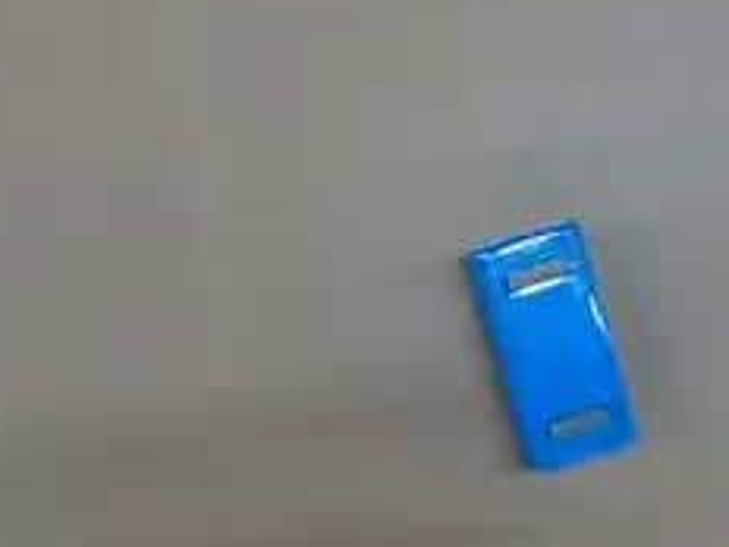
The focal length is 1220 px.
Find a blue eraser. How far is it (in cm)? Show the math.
Position in the image: (532, 278)
Edges: (521, 237), (585, 458)
Apparent size = sqrt((585 - 521)**2 + (458 - 237)**2) = 230 px
True size ~ 10.6 cm
Distance = focal length * true size / apparent size = 1220 * 10.6 / 230 = 56.2 cm
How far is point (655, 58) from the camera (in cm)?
59.0
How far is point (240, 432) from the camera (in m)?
0.59
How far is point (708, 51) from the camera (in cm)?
59.0
